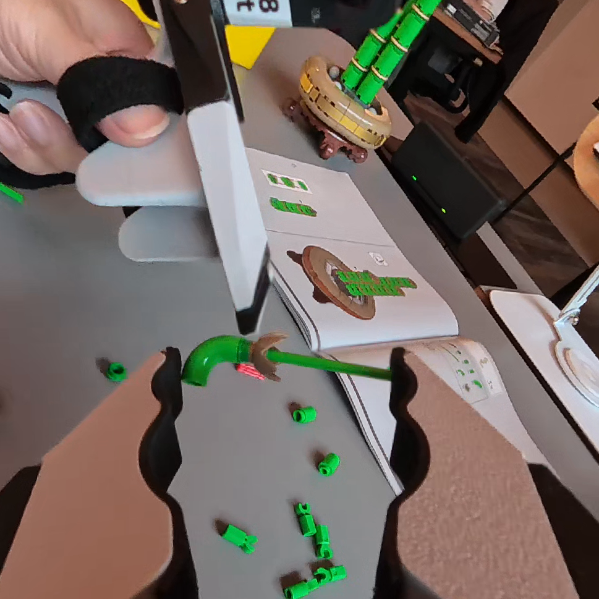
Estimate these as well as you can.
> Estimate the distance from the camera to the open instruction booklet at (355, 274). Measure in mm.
383
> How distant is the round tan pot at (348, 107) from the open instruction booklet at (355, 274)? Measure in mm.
171
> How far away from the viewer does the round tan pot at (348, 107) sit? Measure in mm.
474
